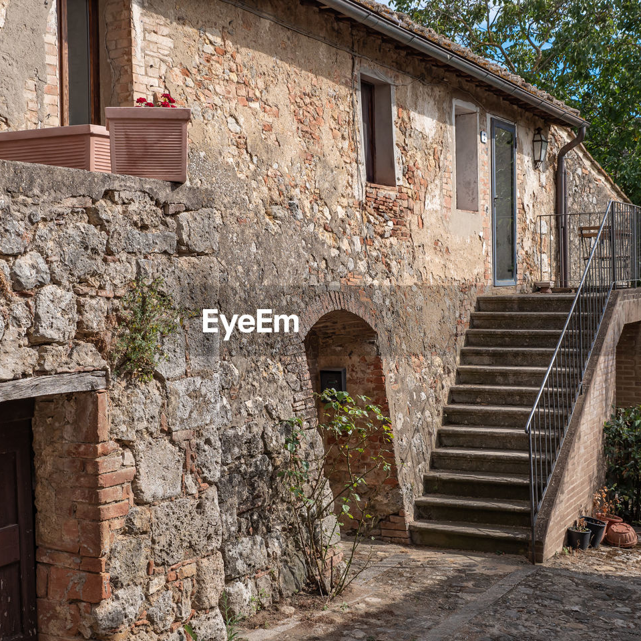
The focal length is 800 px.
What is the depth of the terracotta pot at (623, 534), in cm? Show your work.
Edges: (604, 536), (637, 536)
Physical size ≈ 31.0 cm
Size in the image = 637 - 604 = 33 px
Depth = focal length · physical size / size in the image = 800 · 31.0 / 33 = 751.5 cm
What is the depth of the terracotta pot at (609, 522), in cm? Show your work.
Edges: (594, 514), (622, 521)
Physical size ≈ 28.4 cm
Size in the image = √((622 - 594)² + (521 - 514)²) = 29 px
Depth = focal length · physical size / size in the image = 800 · 28.4 / 29 = 783.4 cm
